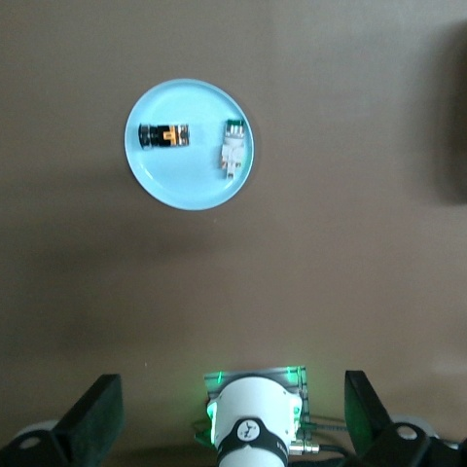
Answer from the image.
From the camera's view, which side of the gripper, left or right, is opposite the side the component near <162, 135> is on?
[A] left [B] right
B
Which direction, left or right, do you sweep the component near <162, 135> to get it closer to the gripper, as the camera sees it?
[A] right [B] left
A
